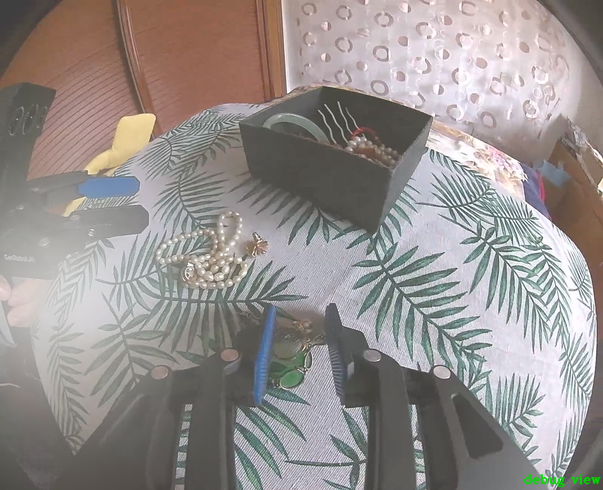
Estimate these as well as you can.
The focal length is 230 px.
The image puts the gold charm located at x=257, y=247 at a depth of 15.3 centimetres.
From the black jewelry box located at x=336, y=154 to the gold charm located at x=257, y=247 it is 7.8 centimetres.
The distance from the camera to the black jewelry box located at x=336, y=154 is 13.0 centimetres.
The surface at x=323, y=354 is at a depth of 11.6 centimetres.
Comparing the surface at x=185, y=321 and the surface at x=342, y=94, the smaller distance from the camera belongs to the surface at x=185, y=321.
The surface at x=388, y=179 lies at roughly 11.9 centimetres from the camera.
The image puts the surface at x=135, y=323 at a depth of 12.8 centimetres.
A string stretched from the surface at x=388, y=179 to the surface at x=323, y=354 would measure 10.3 centimetres.
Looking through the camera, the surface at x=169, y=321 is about 13.0 centimetres away.
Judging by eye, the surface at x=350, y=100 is 20.3 centimetres from the camera.
